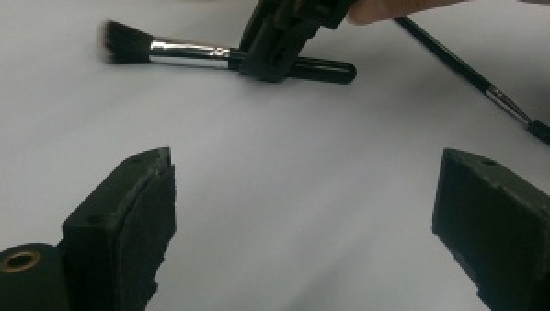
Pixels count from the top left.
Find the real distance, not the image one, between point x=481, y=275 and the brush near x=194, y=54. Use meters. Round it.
0.19 m.
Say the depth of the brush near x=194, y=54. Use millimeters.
233 mm.
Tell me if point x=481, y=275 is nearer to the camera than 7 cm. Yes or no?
No.
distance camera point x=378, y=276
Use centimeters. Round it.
17 cm.
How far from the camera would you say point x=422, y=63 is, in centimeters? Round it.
26 cm.
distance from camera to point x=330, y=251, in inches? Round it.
7 in.
